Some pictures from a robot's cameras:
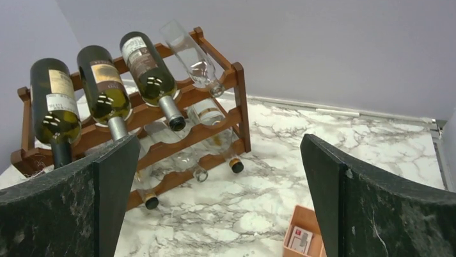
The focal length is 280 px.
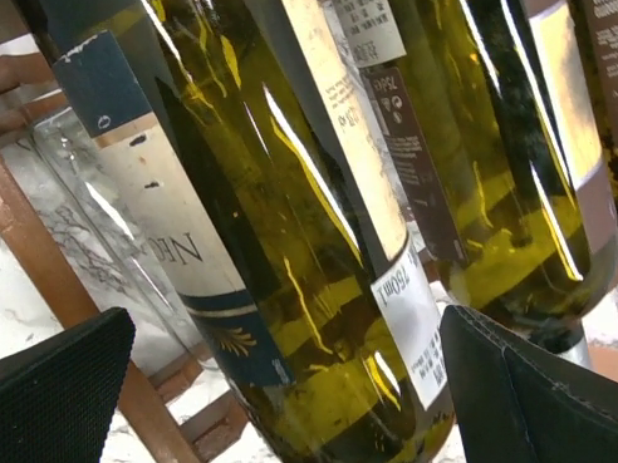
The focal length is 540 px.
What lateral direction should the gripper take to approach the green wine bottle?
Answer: left
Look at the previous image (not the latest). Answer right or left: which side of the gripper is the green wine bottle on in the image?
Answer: left
